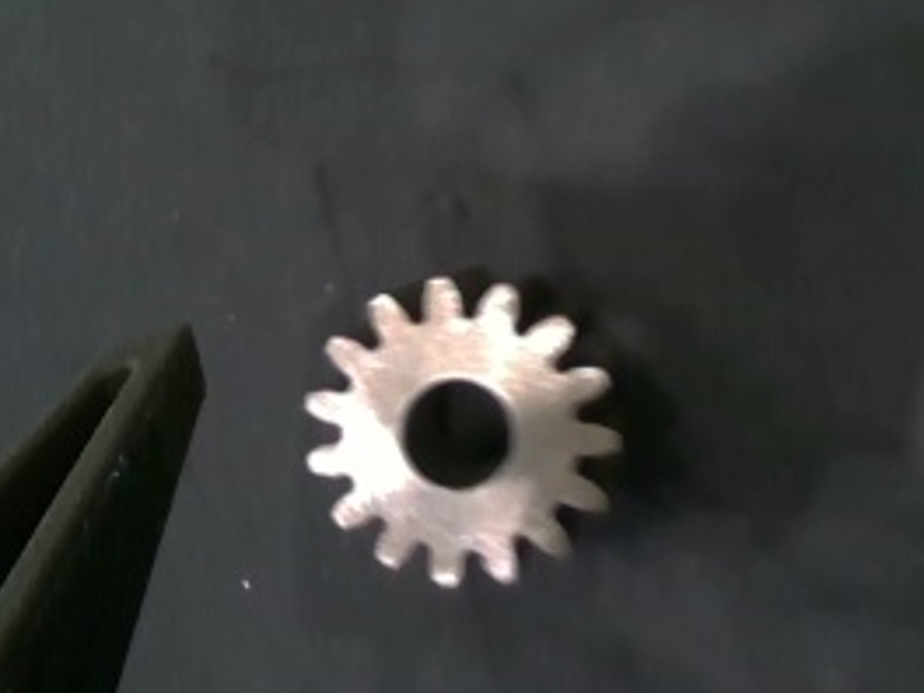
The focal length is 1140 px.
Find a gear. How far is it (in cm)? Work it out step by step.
Pixel: (477, 351)
Edges: (454, 284), (469, 549)
Apparent size = sqrt((469 - 454)^2 + (549 - 284)^2) = 265 px
Actual size ≈ 3.6 cm
Depth = focal length * actual size / apparent size = 1140 * 3.6 / 265 = 15.5 cm
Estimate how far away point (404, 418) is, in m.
0.154
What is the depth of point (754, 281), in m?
0.168
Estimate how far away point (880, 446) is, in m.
0.170
